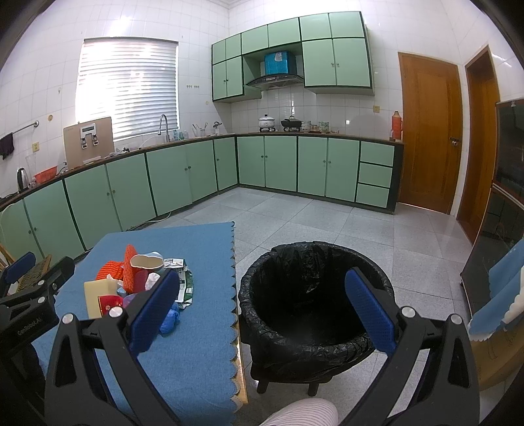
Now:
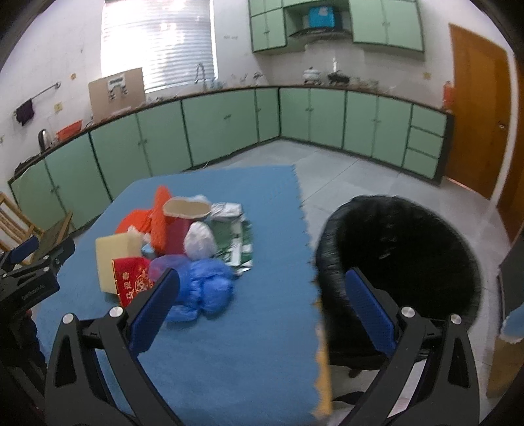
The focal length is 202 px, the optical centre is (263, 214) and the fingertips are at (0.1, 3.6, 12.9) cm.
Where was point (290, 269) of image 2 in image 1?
[218, 303]
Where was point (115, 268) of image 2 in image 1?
[100, 302]
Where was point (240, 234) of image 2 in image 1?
[184, 280]
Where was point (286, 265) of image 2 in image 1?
[216, 301]
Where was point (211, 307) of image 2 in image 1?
[164, 328]
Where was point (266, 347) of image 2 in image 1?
[199, 353]
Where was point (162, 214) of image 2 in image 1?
[130, 266]
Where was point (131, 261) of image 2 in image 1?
[111, 298]
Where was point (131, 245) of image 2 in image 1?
[110, 287]
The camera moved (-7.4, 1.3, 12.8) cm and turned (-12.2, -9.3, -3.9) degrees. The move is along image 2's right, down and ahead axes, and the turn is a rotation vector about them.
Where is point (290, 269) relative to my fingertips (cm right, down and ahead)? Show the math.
Same point in image 1: (218, 303)
Lens distortion: too large to triangulate
Depth ≈ 28.2 cm
Right of the camera ≈ 3.8 cm
Down from the camera ≈ 7.9 cm
Offset = (right, down, depth) - fingertips = (3.8, 7.9, 28.2) - (0.1, 3.6, 12.9) = (3.7, 4.3, 15.3) cm
Between the fingers? no
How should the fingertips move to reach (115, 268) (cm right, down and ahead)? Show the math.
Same point in image 1: (100, 302)
Lens distortion: too large to triangulate
Depth ≈ 19.8 cm
Right of the camera ≈ -18.9 cm
Down from the camera ≈ 6.8 cm
Offset = (right, down, depth) - fingertips = (-18.9, 6.8, 19.8) - (0.1, 3.6, 12.9) = (-19.0, 3.2, 6.9) cm
Between the fingers? no
